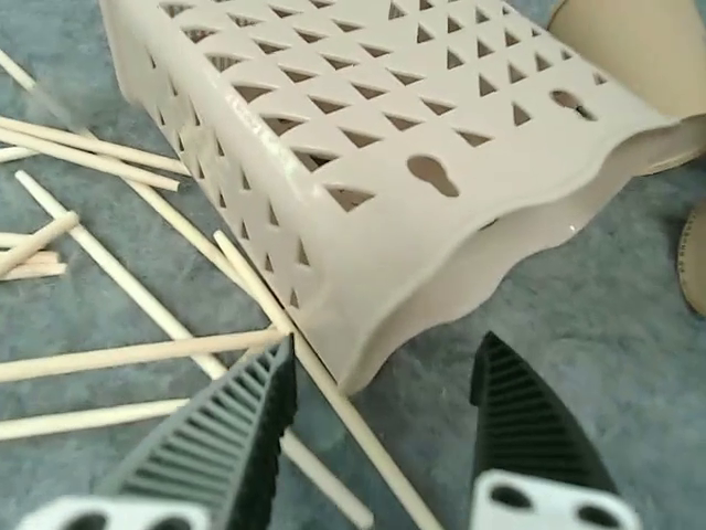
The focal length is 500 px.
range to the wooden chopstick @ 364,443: 18 centimeters.
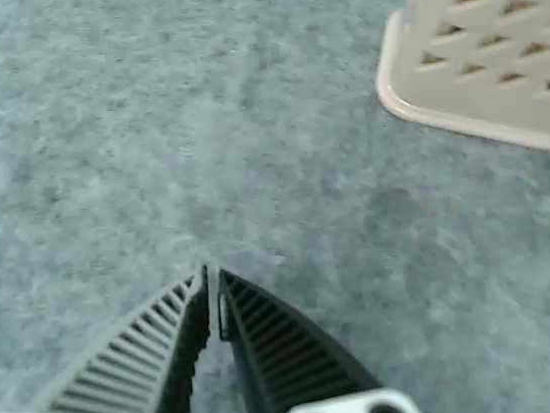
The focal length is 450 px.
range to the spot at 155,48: 23 centimeters.
